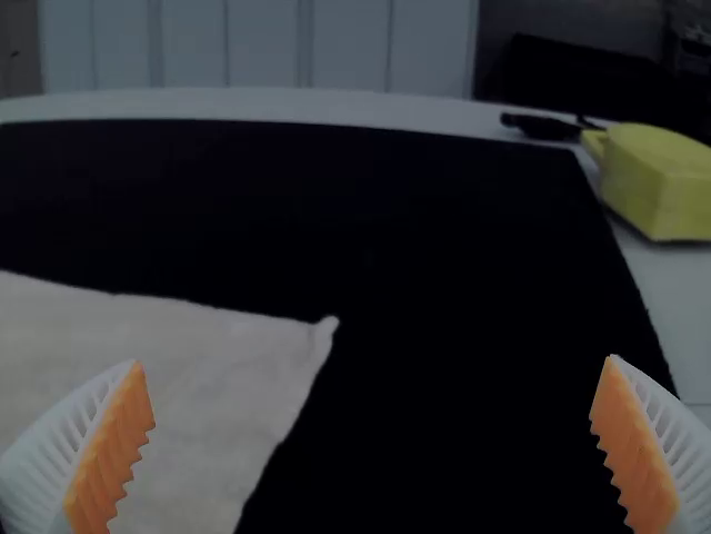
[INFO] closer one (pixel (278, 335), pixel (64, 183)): Pixel (278, 335)
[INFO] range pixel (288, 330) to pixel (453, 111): 66.4cm
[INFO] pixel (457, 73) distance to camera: 323.1cm
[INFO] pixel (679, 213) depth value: 57.7cm
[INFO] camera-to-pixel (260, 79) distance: 338.7cm
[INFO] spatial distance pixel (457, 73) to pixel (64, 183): 290.7cm
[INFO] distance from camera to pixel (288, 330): 43.5cm
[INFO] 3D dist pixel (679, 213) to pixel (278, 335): 44.0cm
